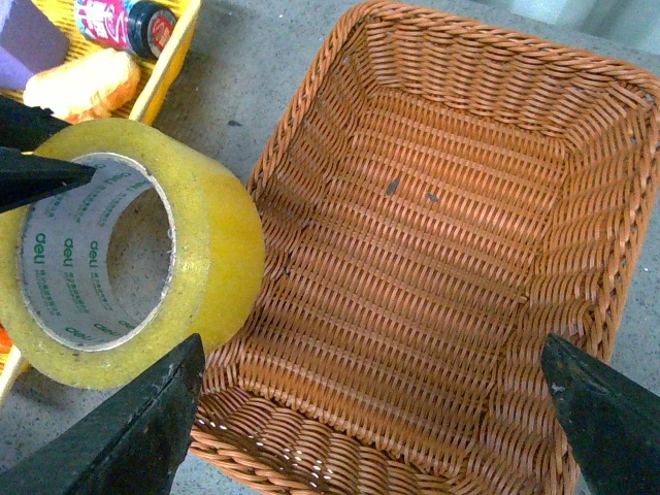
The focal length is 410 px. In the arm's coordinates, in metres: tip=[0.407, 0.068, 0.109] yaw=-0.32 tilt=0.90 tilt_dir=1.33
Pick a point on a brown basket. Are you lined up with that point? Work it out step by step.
Brown basket: pixel (452, 186)
Spot straight below the gripper: (365, 389)
Offset right in the image ≈ 0.070 m
Offset up in the image ≈ 0.152 m
Image right, in the arm's axes = (cos(yaw), sin(yaw)) = (cos(-0.32), sin(-0.32)) = (0.949, -0.315)
Image up, in the arm's axes = (-sin(yaw), cos(yaw)) = (0.315, 0.949)
Move = offset right × image right + offset up × image up = 0.070 × (0.949, -0.315) + 0.152 × (0.315, 0.949) = (0.114, 0.122) m
Target = tip + move = (0.407, 0.068) + (0.114, 0.122) = (0.521, 0.190) m
Distance to move = √(0.114² + 0.122²) = 0.167 m
Lined up (within 0.02 m)? 0.167 ≥ 0.02, so no
